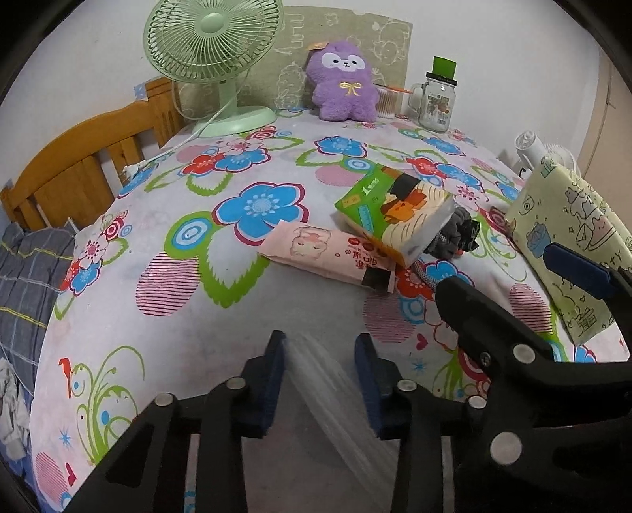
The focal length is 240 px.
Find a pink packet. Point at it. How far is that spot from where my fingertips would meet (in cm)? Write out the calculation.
Where the fingertips would meet: at (318, 339), depth: about 13.1 cm
Pink packet: at (330, 253), depth: about 15.8 cm
Forward = object depth - fingertip depth = 15.8 - 13.1 = 2.7 cm
Right of the fingertips: about 0.8 cm
Down from the fingertips: about -4.9 cm
Total distance = sqrt(forward^2 + right^2 + down^2) = sqrt(2.7^2 + 0.8^2 + (-4.9)^2) = 5.7 cm
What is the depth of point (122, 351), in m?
0.113
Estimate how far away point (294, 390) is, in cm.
11.2
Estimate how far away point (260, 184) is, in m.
0.232
